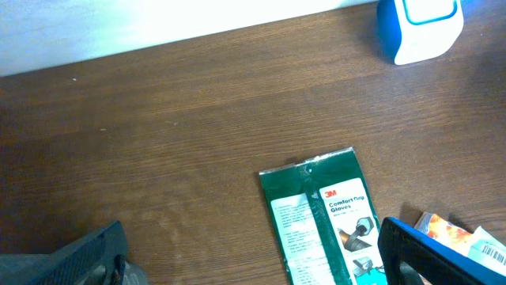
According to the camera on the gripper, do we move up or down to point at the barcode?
Down
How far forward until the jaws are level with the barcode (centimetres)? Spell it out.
Fourteen centimetres
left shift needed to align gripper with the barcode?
Nope
